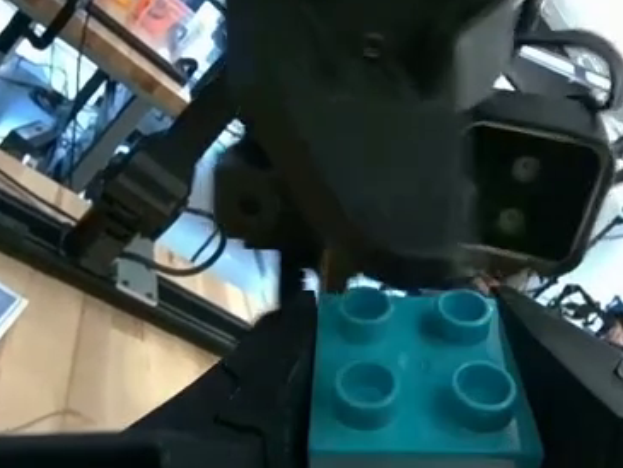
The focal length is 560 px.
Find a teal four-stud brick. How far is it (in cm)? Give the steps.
Location: (413, 383)
Edges: (311, 407), (531, 413)
Apparent size = √((531 - 311)² + (413 - 407)²) = 220 px
Real size ≈ 3.2 cm
Depth = focal length × real size / apparent size = 560 × 3.2 / 220 = 8.1 cm
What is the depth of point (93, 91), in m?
2.37
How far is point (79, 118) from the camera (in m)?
2.40
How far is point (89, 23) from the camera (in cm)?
144.9
